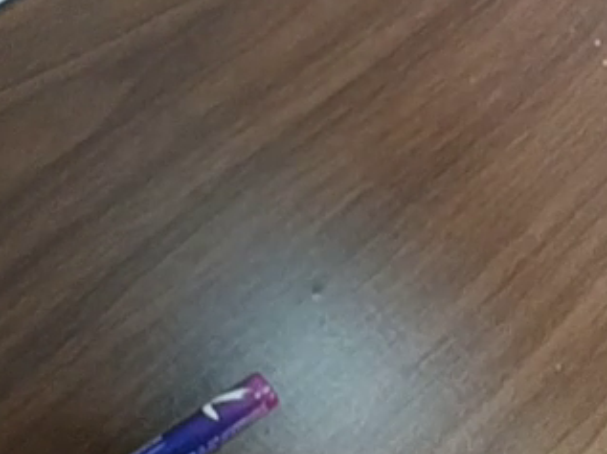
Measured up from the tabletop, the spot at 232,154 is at 0.0 cm.
